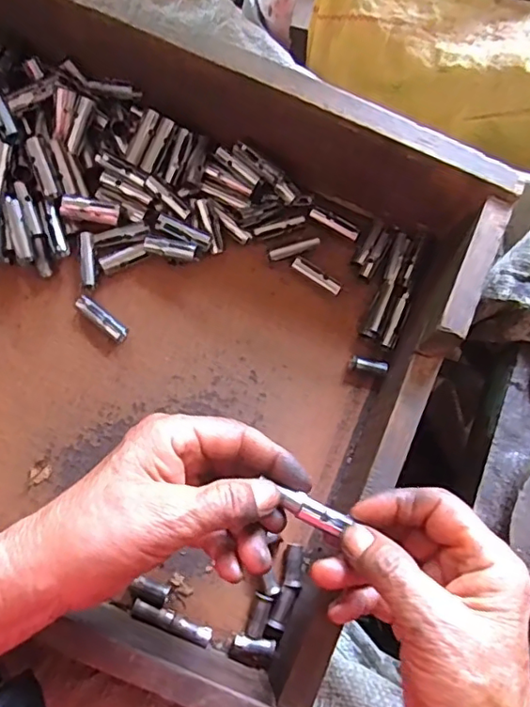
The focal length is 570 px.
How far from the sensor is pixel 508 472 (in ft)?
1.102

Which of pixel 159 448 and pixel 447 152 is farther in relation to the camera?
pixel 447 152

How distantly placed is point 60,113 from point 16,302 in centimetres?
12.7

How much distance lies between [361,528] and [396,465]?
0.180 ft

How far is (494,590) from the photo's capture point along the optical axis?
24.3cm

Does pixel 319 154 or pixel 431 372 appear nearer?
pixel 431 372

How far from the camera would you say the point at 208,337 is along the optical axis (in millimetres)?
378

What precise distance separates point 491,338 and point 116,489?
0.837ft

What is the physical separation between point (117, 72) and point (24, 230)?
0.118m

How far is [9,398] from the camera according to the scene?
0.363 metres

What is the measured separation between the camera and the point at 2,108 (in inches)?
13.93

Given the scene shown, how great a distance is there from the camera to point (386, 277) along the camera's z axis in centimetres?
38.6

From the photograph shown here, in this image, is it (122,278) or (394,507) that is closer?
(394,507)

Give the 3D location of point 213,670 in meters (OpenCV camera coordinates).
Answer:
(-0.028, 0.173, 0.308)

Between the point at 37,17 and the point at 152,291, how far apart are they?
18.1 cm

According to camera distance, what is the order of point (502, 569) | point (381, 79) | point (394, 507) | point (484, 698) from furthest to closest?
point (381, 79), point (394, 507), point (502, 569), point (484, 698)

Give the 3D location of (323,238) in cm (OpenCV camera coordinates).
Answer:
(4.1, -8.0, 39.2)

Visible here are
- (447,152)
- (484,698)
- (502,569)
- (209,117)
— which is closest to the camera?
(484,698)

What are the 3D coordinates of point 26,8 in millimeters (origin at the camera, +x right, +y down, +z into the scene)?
(-146, -210, 345)

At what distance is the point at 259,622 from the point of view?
34.0 cm

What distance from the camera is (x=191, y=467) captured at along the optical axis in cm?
27.2

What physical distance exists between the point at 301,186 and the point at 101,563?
0.280 meters

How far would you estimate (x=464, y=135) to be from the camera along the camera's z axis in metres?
0.500
